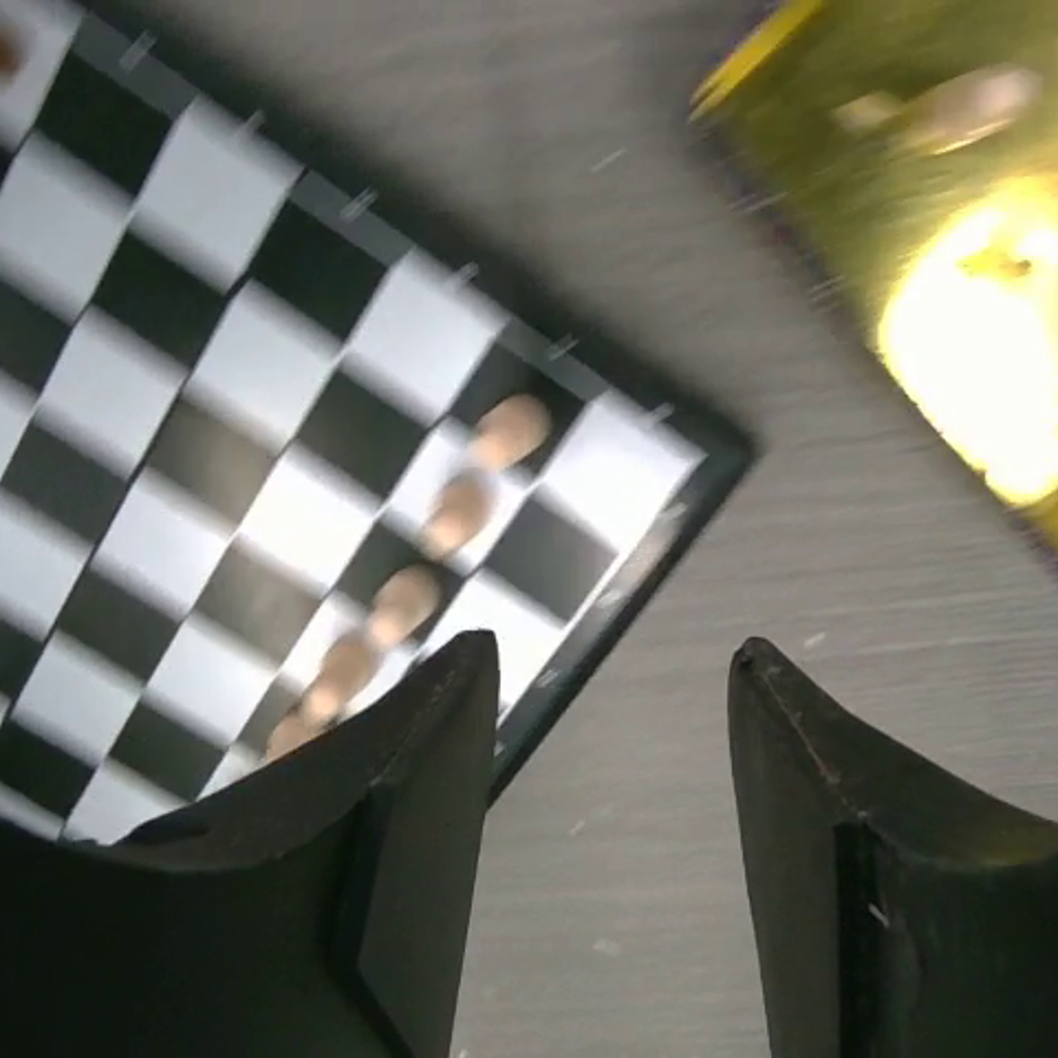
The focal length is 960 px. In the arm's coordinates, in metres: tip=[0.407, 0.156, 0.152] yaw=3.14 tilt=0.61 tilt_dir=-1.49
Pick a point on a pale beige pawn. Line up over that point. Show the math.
Pale beige pawn: at (516, 424)
Going straight down, the gripper lands at: (636, 489)
Error right in the picture ≈ -0.032 m
Error up in the picture ≈ 0.020 m
Picture right, in the arm's axes = (cos(yaw), sin(yaw)) = (cos(3.14), sin(3.14)) = (-1.000, 0.002)
Picture up, in the arm's axes = (-sin(yaw), cos(yaw)) = (-0.002, -1.000)
Move = error right × picture right + error up × picture up = -0.032 × (-1.000, 0.002) + 0.020 × (-0.002, -1.000) = (0.032, -0.020) m
New position = tip + move = (0.407, 0.156) + (0.032, -0.020) = (0.439, 0.136) m
Length of the move = √(0.032² + (-0.020)²) = 0.038 m
Lined up to begin with (within 0.02 m)? 0.038 ≥ 0.02, so no
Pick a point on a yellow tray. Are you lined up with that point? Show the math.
Yellow tray: at (1010, 247)
Going straight down, the gripper lands at: (636, 489)
Error right in the picture ≈ 0.100 m
Error up in the picture ≈ 0.065 m
Picture right, in the arm's axes = (cos(yaw), sin(yaw)) = (cos(3.14), sin(3.14)) = (-1.000, 0.002)
Picture up, in the arm's axes = (-sin(yaw), cos(yaw)) = (-0.002, -1.000)
Move = error right × picture right + error up × picture up = 0.100 × (-1.000, 0.002) + 0.065 × (-0.002, -1.000) = (-0.100, -0.065) m
New position = tip + move = (0.407, 0.156) + (-0.100, -0.065) = (0.307, 0.091) m
Length of the move = √((-0.100)² + (-0.065)²) = 0.119 m
Lined up (within 0.02 m)? 0.119 ≥ 0.02, so no
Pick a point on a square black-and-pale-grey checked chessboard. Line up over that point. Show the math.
Square black-and-pale-grey checked chessboard: at (126, 486)
Going straight down, the gripper lands at: (636, 489)
Error right in the picture ≈ -0.146 m
Error up in the picture ≈ 0.001 m
Picture right, in the arm's axes = (cos(yaw), sin(yaw)) = (cos(3.14), sin(3.14)) = (-1.000, 0.002)
Picture up, in the arm's axes = (-sin(yaw), cos(yaw)) = (-0.002, -1.000)
Move = error right × picture right + error up × picture up = -0.146 × (-1.000, 0.002) + 0.001 × (-0.002, -1.000) = (0.146, -0.001) m
New position = tip + move = (0.407, 0.156) + (0.146, -0.001) = (0.553, 0.155) m
Length of the move = √(0.146² + (-0.001)²) = 0.146 m
Lined up to begin with (within 0.02 m)? 0.146 ≥ 0.02, so no
